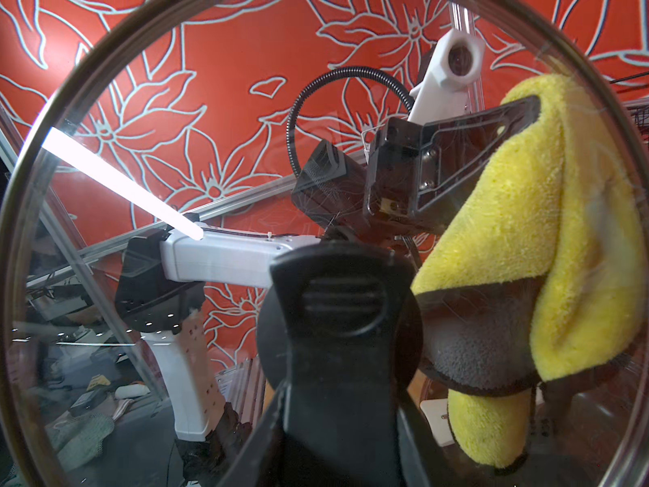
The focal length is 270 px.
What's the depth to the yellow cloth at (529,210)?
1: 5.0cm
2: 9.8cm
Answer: 2: 9.8cm
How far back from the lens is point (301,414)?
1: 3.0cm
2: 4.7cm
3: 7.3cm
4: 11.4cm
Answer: 3: 7.3cm
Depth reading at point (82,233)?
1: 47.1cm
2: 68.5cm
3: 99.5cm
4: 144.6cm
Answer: 2: 68.5cm
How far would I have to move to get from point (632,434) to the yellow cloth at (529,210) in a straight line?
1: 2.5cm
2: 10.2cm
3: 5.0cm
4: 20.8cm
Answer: 2: 10.2cm
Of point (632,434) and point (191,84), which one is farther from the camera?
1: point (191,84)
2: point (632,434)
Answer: 1: point (191,84)
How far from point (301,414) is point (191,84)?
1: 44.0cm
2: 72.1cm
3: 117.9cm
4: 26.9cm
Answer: 2: 72.1cm
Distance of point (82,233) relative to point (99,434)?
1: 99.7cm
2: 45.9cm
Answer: 2: 45.9cm
